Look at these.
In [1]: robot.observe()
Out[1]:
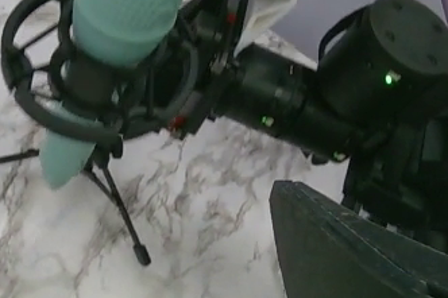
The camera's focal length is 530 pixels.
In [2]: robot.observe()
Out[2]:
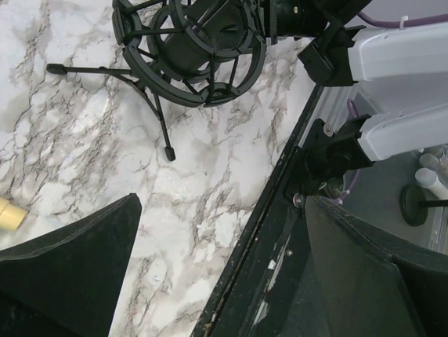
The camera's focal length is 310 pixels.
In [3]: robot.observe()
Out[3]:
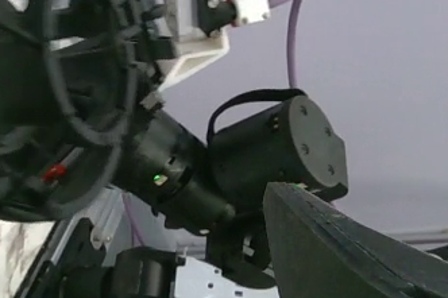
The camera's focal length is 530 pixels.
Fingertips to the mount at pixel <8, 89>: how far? The mount at pixel <8, 89> lies roughly 4.3 centimetres from the fingertips.
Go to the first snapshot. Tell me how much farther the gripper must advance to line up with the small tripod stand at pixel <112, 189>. Along where the gripper points, the separation between its tips and the small tripod stand at pixel <112, 189> is 20.3 centimetres.
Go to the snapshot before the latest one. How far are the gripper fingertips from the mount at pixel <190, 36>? The mount at pixel <190, 36> sits 20.8 centimetres from the gripper's fingertips.
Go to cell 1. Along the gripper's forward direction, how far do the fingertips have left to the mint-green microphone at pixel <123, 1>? Along the gripper's pointing direction, the mint-green microphone at pixel <123, 1> lies ahead of the fingertips by 9.0 centimetres.
